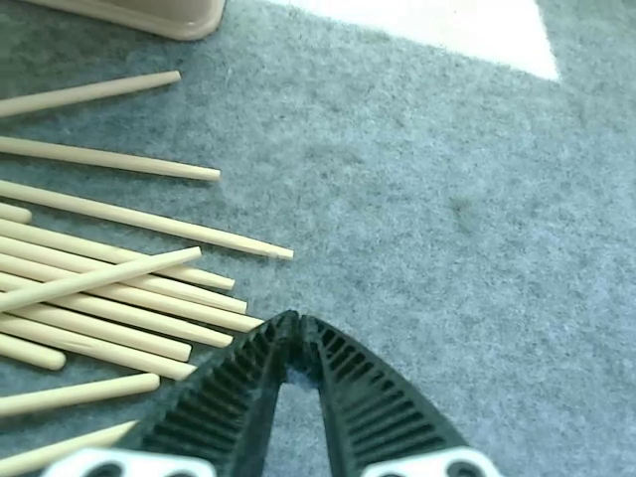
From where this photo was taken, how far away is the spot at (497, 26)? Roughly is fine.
About 27 cm.
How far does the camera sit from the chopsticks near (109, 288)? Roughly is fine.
About 15 cm.
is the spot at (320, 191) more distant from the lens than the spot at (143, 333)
Yes.
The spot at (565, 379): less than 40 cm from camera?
Yes.
